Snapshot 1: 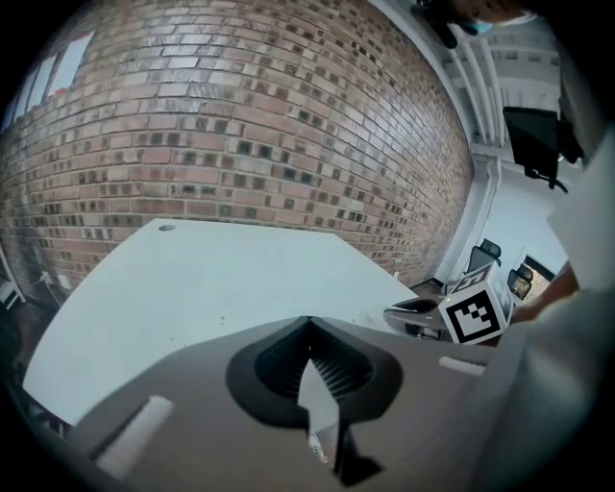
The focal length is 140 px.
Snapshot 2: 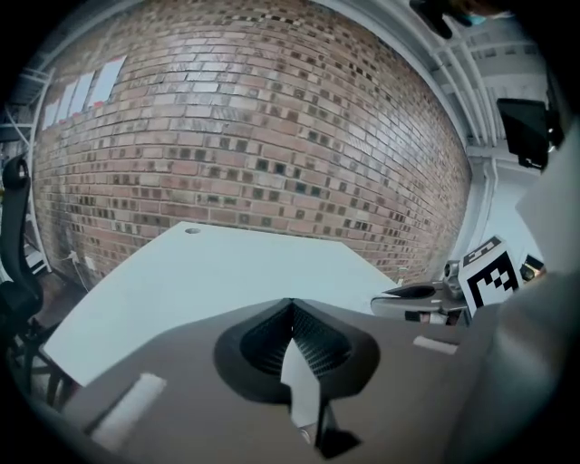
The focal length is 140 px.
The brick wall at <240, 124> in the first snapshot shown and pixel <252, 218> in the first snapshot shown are 36.0 centimeters apart.
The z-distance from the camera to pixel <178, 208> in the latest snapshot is 49.6 centimeters.
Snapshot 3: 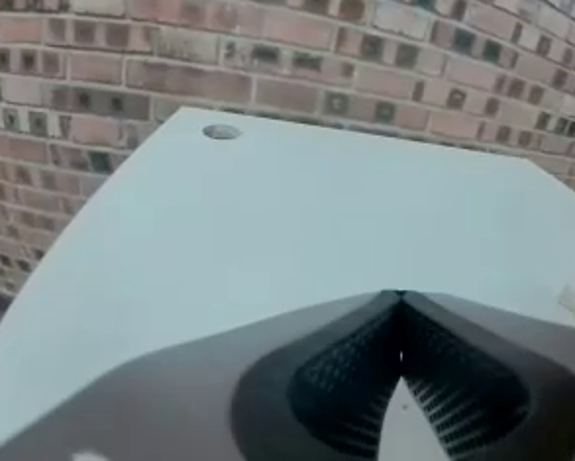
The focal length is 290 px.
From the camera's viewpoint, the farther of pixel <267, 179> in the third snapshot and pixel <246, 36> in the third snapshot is pixel <246, 36> in the third snapshot.
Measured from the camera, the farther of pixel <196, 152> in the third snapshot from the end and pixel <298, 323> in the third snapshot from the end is pixel <196, 152> in the third snapshot from the end.
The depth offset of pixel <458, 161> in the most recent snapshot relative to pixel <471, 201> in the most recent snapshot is 11.4 centimeters.
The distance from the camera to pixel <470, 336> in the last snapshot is 7.2 centimeters.
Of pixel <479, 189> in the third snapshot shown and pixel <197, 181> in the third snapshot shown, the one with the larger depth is pixel <479, 189> in the third snapshot shown.
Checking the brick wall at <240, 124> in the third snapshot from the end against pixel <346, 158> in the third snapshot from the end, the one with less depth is the brick wall at <240, 124> in the third snapshot from the end.
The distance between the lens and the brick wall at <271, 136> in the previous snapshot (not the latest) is 49.9 centimeters.
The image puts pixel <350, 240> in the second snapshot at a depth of 77.5 centimeters.
